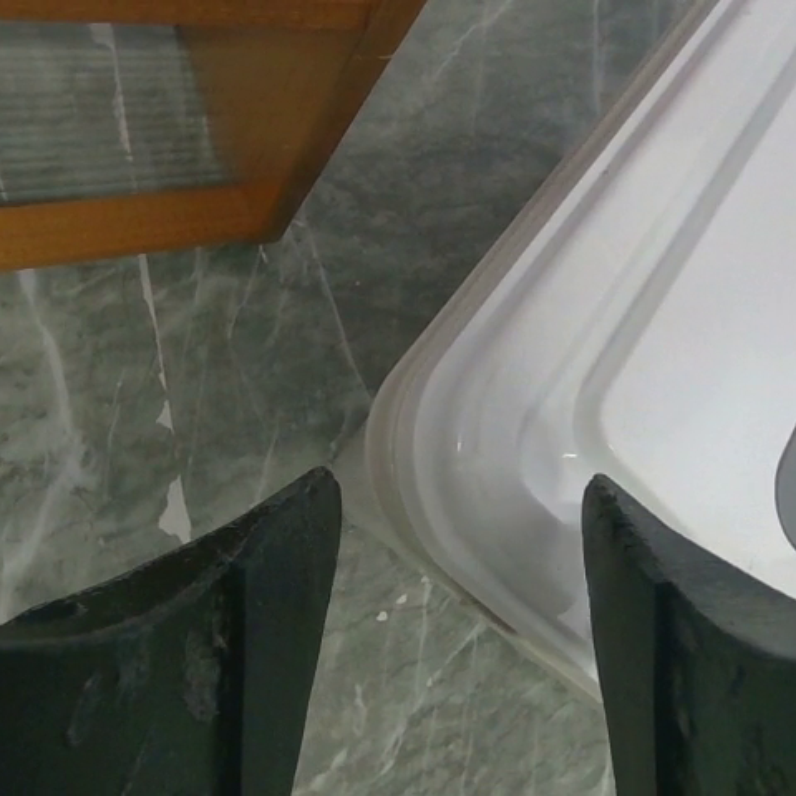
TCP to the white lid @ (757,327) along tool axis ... 6.1 cm
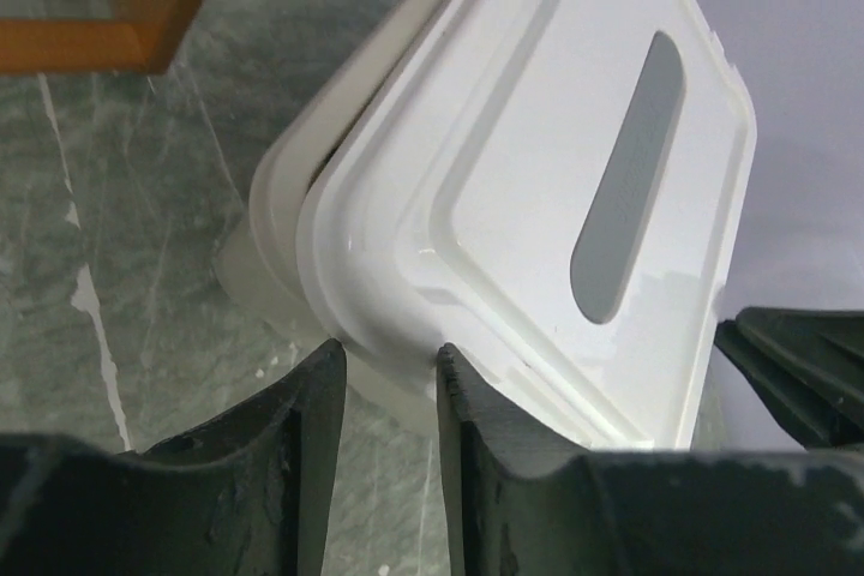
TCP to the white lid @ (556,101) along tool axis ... 11.0 cm
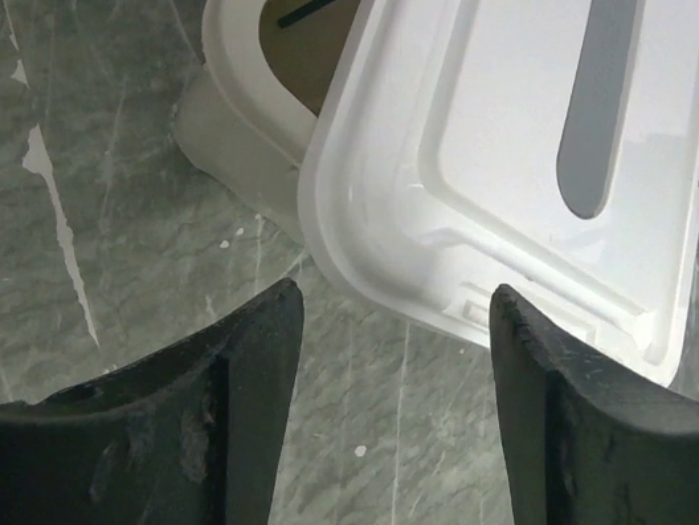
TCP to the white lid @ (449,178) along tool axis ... 5.1 cm
